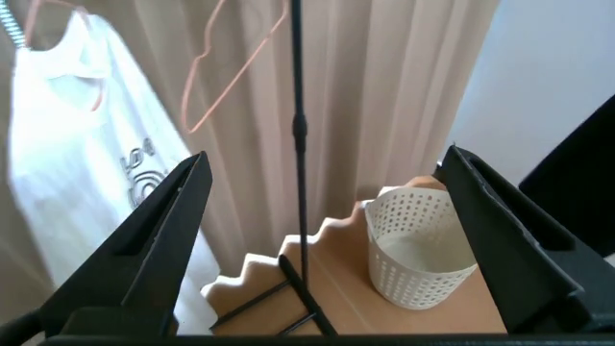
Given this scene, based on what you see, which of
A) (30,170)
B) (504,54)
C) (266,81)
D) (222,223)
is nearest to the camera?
(30,170)

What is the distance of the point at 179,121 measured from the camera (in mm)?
745

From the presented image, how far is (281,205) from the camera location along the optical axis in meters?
1.25

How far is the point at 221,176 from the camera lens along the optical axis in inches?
38.53

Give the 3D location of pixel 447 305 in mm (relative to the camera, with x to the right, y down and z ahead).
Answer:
(562, 515, 1219)

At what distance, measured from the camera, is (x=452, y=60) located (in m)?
1.21

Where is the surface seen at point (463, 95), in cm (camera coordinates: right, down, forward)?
(71.1, -34.5, 138.8)

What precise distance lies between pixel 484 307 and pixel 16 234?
1490mm

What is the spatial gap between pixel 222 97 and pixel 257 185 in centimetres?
34.6

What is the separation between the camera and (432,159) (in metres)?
1.62

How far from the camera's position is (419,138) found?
4.783 feet

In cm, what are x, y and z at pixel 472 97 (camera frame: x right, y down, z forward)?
(73.7, -33.1, 136.4)

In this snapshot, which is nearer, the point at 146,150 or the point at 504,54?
the point at 146,150

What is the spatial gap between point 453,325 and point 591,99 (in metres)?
0.91

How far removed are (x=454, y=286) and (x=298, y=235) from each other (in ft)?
2.16

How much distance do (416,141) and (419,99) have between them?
261 mm

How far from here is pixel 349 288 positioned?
4.188 ft

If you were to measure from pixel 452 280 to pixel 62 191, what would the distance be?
1.04 metres

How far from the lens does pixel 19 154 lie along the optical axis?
0.29 metres

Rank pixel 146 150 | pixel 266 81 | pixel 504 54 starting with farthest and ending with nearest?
pixel 504 54 > pixel 266 81 > pixel 146 150

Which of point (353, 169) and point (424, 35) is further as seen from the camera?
point (353, 169)

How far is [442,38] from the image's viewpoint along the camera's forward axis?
43.36 inches

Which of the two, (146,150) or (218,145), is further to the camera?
(218,145)
